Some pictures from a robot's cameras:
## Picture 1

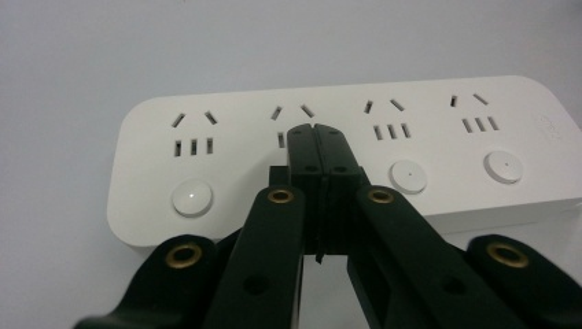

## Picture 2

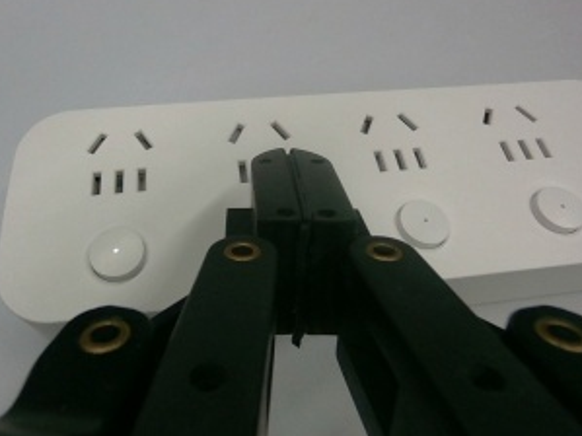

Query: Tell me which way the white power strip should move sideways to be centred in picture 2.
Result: left
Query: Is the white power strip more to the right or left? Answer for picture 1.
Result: right
